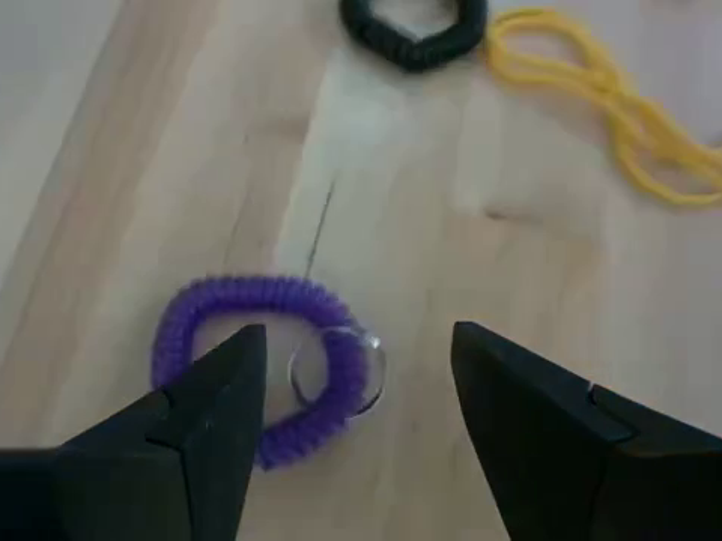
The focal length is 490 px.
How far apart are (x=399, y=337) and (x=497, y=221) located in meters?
0.045

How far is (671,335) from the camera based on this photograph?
13.6cm

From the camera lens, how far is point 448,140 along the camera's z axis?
0.153 meters

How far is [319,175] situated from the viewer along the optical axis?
146 mm

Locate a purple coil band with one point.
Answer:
(343, 364)

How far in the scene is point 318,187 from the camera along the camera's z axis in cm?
14.5

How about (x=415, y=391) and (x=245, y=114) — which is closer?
(x=415, y=391)

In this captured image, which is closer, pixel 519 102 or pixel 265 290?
pixel 265 290

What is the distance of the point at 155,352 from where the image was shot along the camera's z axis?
121 millimetres

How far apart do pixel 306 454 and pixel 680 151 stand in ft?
0.463

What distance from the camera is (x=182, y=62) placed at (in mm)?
158

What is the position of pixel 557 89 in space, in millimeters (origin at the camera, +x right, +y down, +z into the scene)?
(63, -58, 161)

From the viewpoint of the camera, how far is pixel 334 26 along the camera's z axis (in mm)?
166

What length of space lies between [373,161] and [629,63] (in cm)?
9.3

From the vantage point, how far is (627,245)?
0.472 ft

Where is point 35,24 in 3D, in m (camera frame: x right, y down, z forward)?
(-0.113, -0.085, 0.161)
